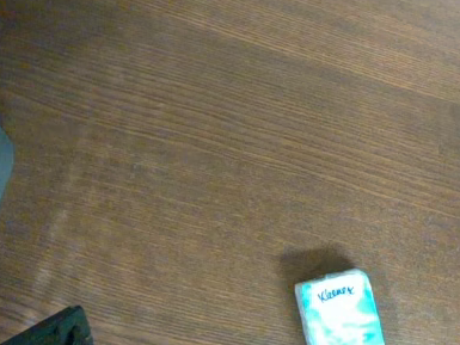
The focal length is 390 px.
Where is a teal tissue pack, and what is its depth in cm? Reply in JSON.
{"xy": [335, 296], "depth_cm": 28.0}
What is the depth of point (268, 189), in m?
0.32
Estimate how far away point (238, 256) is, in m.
0.30
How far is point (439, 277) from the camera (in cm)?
32.1
